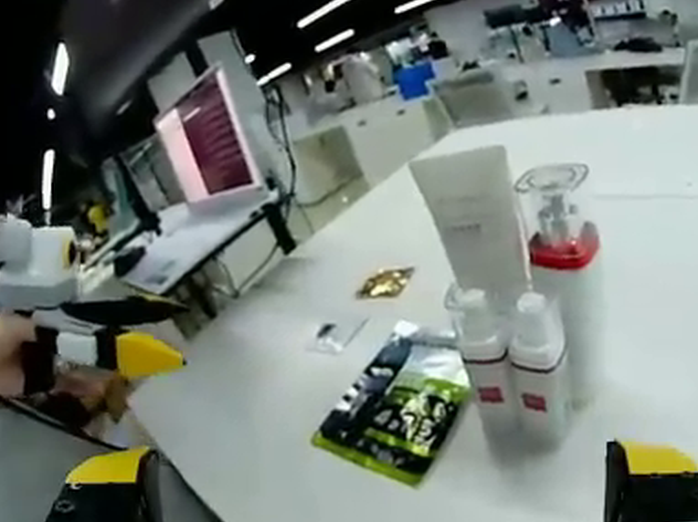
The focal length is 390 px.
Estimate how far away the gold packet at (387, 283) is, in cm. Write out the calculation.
True size: about 6.4 cm
Opposite edges: (363, 286), (409, 281)
Size in pixels = sqrt((409 - 363)^2 + (286 - 281)^2) = 46 px
Depth = focal length * true size / size in pixels = 390 * 6.4 / 46 = 54.3 cm
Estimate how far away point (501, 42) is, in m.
4.753
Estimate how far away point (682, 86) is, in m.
1.130
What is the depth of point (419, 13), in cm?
480.9
